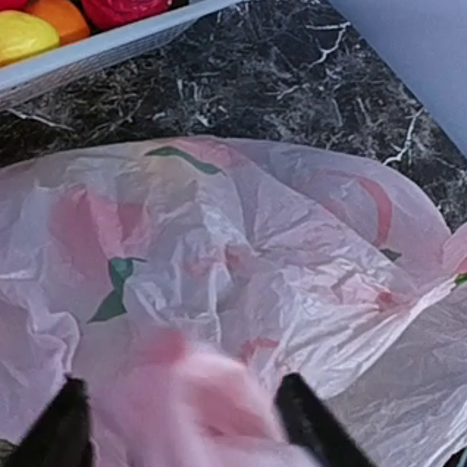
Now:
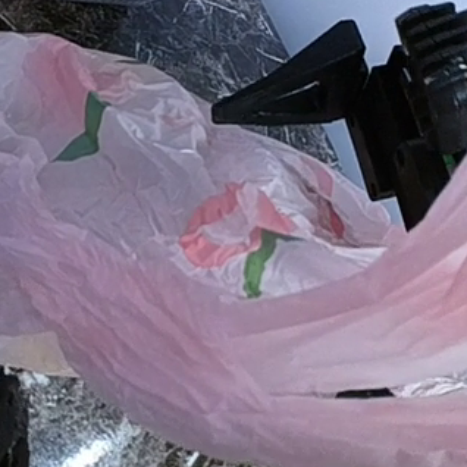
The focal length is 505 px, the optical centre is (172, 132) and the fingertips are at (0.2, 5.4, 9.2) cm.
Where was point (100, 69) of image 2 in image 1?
[125, 199]
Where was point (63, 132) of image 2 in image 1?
[95, 291]
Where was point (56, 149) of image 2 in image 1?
[90, 310]
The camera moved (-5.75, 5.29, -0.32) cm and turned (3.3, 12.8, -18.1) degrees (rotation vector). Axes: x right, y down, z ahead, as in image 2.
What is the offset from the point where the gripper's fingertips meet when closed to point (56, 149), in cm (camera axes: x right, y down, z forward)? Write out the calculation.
Same point in image 1: (90, 310)
Lens distortion: significant, but it mostly cancels in the depth
Without the rotation = (90, 310) rotated by (-3.3, -12.8, 18.1) degrees = (-97, 302)
Shift in x = -97 − 56 = -153 px
Pixels from centre = -97 − 172 = -269 px
Depth = (focal length × move right − pixels from centre × move ahead) ÷ shift = (505 × (-5.75) − (-269) × (-0.32)) ÷ (-153) = (-2903.75 − 86.08) ÷ (-153) = -2989.83 ÷ (-153) = 19.5 cm
Right of the camera = (x − centre x) × depth ÷ focal length = (56 − 172) × 19.5 ÷ 505 = -4.5 cm
Down from the camera = (y − centre y) × depth ÷ focal length = (149 − 132) × 19.5 ÷ 505 = 0.7 cm
Offset = (right, down, depth) − fingertips = (-4.5, 0.7, 19.5) − (0.2, 5.4, 9.2) = (-4.7, -4.7, 10.3) cm
Would the fingertips close on that exact spot? no
